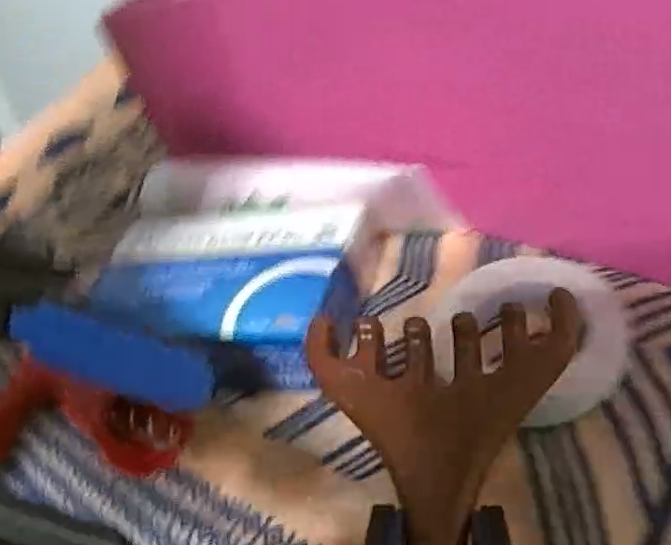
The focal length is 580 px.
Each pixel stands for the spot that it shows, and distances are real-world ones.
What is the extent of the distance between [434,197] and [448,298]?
0.050 metres

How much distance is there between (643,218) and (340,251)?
9.5cm

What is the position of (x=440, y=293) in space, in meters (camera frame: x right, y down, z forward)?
(0.035, 0.007, 0.193)

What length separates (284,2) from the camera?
184 millimetres

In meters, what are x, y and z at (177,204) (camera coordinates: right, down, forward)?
(-0.068, -0.031, 0.240)

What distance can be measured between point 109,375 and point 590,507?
12.8 centimetres

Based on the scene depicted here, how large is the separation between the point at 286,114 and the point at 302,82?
22 mm

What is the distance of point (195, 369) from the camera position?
0.468 feet

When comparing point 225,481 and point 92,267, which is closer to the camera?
point 225,481

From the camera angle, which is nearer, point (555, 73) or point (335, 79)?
point (555, 73)

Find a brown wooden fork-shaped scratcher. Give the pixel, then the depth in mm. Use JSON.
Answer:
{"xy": [439, 430], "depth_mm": 121}

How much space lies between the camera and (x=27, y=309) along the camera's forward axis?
0.138 metres

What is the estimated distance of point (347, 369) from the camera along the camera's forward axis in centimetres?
13.6

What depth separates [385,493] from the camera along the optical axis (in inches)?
5.68

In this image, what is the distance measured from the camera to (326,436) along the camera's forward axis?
0.536ft

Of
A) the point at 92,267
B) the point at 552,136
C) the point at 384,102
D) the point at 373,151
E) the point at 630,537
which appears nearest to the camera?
the point at 630,537

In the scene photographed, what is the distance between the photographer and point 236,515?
0.151m

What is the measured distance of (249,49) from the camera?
0.694 ft
